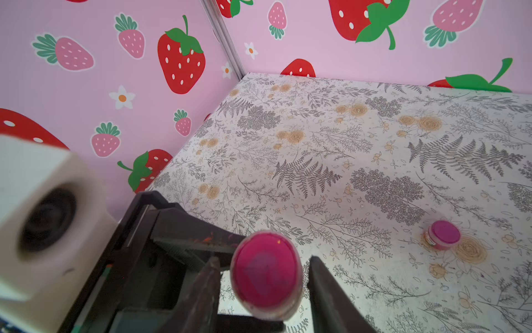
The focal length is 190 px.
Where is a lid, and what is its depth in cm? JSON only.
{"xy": [265, 264], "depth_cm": 8.2}
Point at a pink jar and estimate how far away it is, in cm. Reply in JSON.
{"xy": [442, 235], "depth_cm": 27.0}
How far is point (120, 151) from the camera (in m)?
0.583
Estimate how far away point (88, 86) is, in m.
0.485
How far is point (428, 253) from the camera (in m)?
0.292
